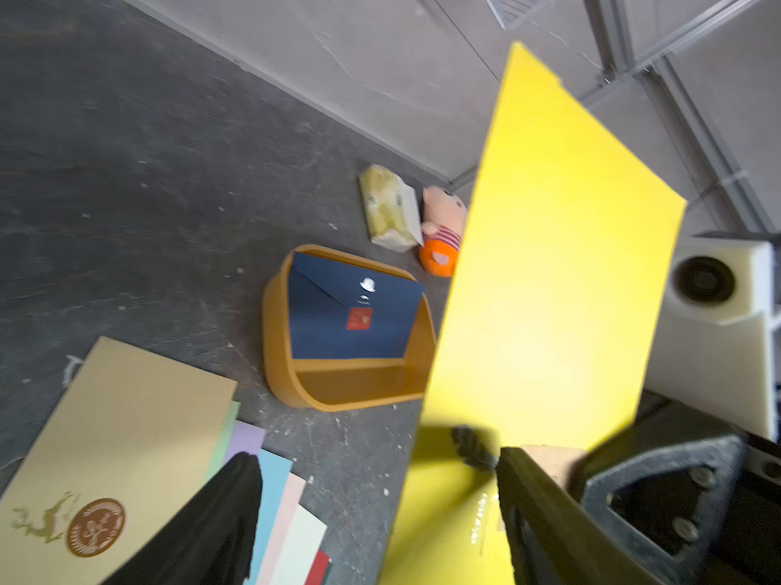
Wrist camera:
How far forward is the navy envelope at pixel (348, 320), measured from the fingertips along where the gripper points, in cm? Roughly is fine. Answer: Still 27 centimetres.
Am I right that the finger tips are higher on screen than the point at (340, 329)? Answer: No.
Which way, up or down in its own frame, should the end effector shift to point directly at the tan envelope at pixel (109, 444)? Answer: To aim directly at the tan envelope at pixel (109, 444), the end effector must shift, in its own frame, down.
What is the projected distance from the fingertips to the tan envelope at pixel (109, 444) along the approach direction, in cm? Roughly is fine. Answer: 10 centimetres in the pointing direction.
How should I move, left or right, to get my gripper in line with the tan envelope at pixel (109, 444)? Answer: Pretty sure it's left.
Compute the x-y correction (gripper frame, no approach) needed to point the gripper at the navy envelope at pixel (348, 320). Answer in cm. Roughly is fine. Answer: Go 4 centimetres to the left and 12 centimetres down.
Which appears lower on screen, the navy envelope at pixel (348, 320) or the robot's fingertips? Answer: The robot's fingertips are lower in the image.
